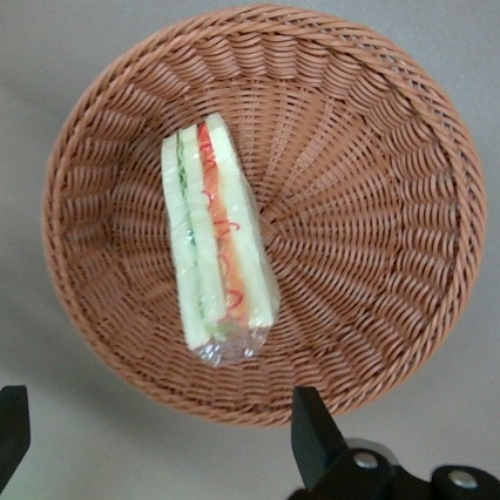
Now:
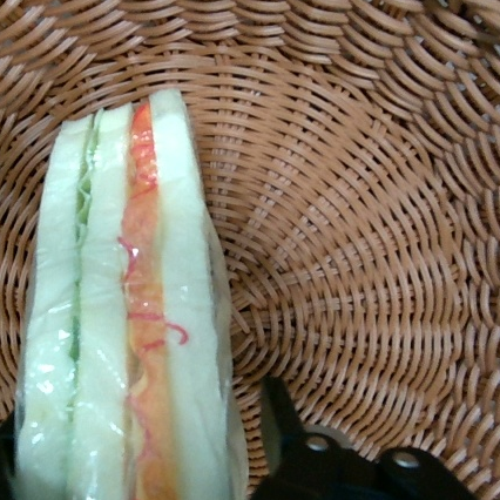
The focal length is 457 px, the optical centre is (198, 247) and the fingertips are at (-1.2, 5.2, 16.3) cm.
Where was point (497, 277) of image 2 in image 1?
[409, 176]
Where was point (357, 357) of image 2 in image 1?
[340, 235]
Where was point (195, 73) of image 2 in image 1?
[221, 98]
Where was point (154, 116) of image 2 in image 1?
[209, 129]
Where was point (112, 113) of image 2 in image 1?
[187, 130]
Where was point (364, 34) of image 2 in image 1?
[306, 65]
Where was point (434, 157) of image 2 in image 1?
[363, 116]
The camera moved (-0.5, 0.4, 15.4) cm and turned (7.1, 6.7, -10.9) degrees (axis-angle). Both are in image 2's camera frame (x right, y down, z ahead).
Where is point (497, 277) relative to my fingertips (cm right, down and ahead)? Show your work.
Same point in image 1: (409, 176)
Lens distortion: small
Without the rotation = (409, 176) rotated by (-7.1, -6.7, 10.9) degrees = (350, 269)
Shift in x = 350 − 497 = -147 px
Pixels from centre = 350 − 198 = 152 px
Depth = (focal length × move right − pixels from centre × move ahead) ÷ shift = (457 × (-0.5) − 152 × 15.4) ÷ (-147) = (-228.5 − 2340.8) ÷ (-147) = -2569.3 ÷ (-147) = 17.5 cm
Right of the camera ≈ 11.6 cm
Down from the camera ≈ 1.1 cm
Offset = (right, down, depth) − fingertips = (11.6, 1.1, 17.5) − (-1.2, 5.2, 16.3) = (12.8, -4.1, 1.2) cm
If I closed now, would that point be between the fingertips? no
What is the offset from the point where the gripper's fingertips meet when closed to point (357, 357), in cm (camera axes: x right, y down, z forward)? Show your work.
Same point in image 1: (340, 235)
Lens distortion: small
Without the rotation = (340, 235) rotated by (-7.1, -6.7, 10.9) degrees = (279, 313)
Shift in x = 279 − 357 = -78 px
Pixels from centre = 279 − 198 = 81 px
Depth = (focal length × move right − pixels from centre × move ahead) ÷ shift = (457 × (-0.5) − 81 × 15.4) ÷ (-78) = (-228.5 − 1247.4) ÷ (-78) = -1475.9 ÷ (-78) = 18.9 cm
Right of the camera = (x − centre x) × depth ÷ focal length = (357 − 198) × 18.9 ÷ 457 = 6.6 cm
Down from the camera = (y − centre y) × depth ÷ focal length = (357 − 247) × 18.9 ÷ 457 = 4.5 cm
Offset = (right, down, depth) − fingertips = (6.6, 4.5, 18.9) − (-1.2, 5.2, 16.3) = (7.8, -0.7, 2.6) cm
If I closed now, would that point be between the fingertips? no
